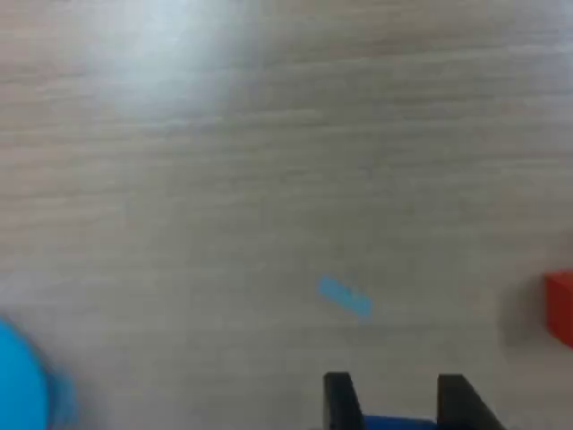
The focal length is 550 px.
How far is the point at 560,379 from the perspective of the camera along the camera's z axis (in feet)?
0.739

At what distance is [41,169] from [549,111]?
196 mm

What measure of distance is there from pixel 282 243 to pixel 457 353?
0.278ft

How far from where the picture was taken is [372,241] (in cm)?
21.8

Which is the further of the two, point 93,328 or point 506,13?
point 93,328

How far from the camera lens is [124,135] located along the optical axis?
21.4 centimetres

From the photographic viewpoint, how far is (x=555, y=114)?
0.674ft

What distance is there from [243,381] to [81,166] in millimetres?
110

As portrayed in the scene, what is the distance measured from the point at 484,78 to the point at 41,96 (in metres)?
0.168

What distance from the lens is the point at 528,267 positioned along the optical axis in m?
0.217

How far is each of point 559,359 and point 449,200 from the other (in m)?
0.080

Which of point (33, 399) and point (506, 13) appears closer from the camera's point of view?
point (506, 13)

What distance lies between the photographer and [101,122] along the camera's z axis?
0.214 metres

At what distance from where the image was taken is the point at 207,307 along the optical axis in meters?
0.226

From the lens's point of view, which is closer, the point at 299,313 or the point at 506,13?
the point at 506,13

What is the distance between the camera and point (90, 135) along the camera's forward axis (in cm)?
21.5

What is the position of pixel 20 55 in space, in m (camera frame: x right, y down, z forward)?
(-0.101, -0.061, 0.211)

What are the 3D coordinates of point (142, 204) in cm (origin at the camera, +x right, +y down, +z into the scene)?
(-5.7, -0.5, 21.9)

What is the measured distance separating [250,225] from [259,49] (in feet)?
0.221

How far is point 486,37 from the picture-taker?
0.201m

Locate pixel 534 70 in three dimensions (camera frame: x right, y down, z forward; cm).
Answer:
(9.1, -5.4, 20.3)
